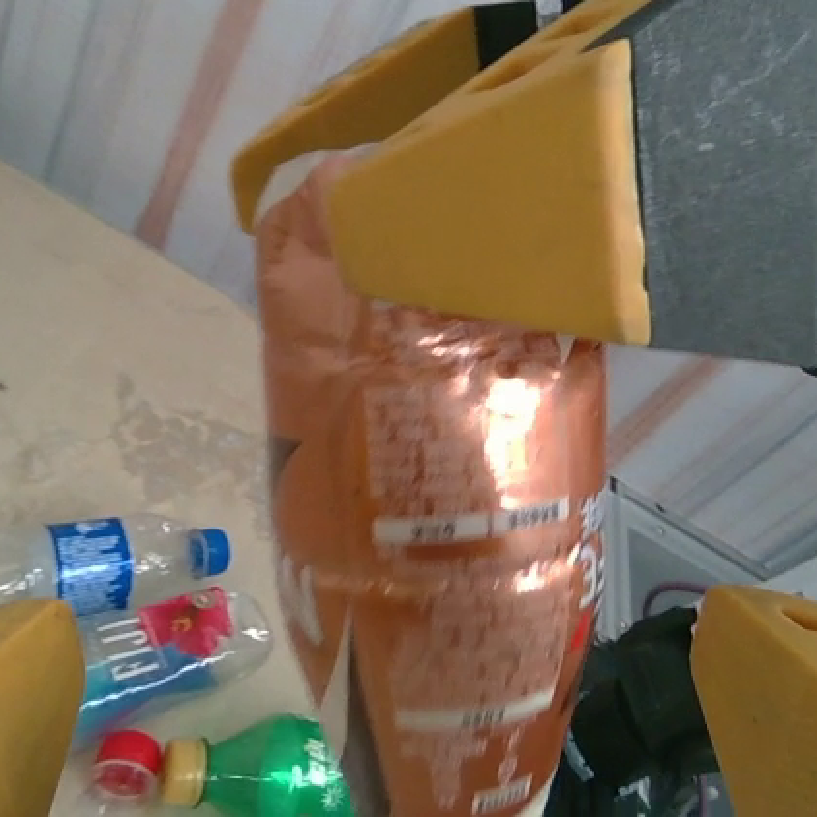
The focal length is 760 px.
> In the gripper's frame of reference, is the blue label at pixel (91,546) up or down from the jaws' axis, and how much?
21.1cm down.
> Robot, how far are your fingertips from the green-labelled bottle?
34.5cm.
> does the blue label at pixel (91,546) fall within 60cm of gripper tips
Yes.
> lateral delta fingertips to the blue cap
10.5cm to the left.
